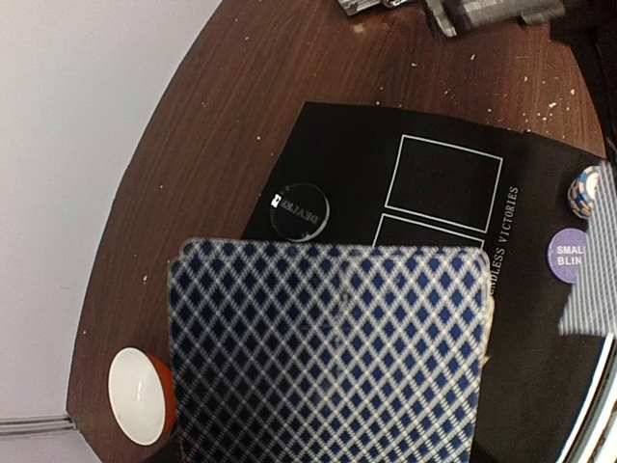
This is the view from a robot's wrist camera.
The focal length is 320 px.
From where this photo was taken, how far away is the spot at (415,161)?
0.285 m
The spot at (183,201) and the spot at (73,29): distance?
0.363 m
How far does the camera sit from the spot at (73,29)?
0.343 m
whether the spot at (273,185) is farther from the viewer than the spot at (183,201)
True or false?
False
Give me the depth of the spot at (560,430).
0.184 m
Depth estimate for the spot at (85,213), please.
0.467 m
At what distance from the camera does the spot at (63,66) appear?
0.355 m
